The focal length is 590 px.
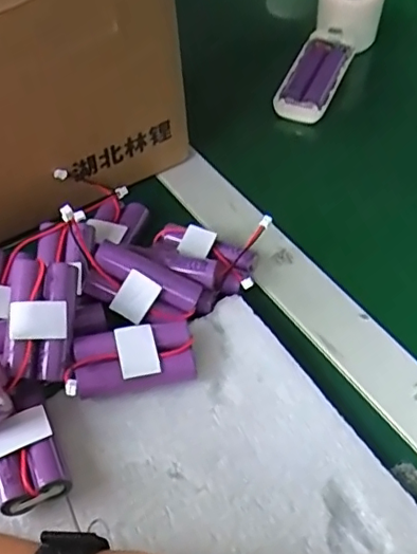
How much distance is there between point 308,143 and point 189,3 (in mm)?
328

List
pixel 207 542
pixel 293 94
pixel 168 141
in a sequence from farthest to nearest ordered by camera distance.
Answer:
pixel 293 94, pixel 168 141, pixel 207 542

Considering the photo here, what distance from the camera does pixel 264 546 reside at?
27.9 centimetres

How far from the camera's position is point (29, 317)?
31.0 centimetres

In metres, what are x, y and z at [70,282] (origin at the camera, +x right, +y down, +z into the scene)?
(-0.076, 0.003, 0.323)

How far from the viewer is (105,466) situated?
0.299 m

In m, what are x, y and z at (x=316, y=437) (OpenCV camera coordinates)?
(0.056, 0.084, 0.309)

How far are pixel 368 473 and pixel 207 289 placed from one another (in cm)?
13.6

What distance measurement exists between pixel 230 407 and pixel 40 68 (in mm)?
220

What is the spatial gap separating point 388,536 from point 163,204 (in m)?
0.295

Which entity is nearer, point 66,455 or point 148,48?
point 66,455

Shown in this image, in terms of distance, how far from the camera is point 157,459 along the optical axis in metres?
0.303

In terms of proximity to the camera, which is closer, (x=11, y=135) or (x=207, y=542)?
(x=207, y=542)

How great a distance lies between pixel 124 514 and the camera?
28.2 cm

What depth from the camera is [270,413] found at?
316 millimetres

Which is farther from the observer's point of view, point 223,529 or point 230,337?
point 230,337

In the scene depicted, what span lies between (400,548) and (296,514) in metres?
0.048

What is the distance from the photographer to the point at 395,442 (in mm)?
320

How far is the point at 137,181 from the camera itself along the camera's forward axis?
0.449 metres

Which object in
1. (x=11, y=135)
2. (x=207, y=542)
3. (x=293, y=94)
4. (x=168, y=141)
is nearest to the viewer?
(x=207, y=542)

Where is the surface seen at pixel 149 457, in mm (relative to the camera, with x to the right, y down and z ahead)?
(-31, 94, 303)

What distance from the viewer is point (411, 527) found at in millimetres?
281

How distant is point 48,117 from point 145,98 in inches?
2.87
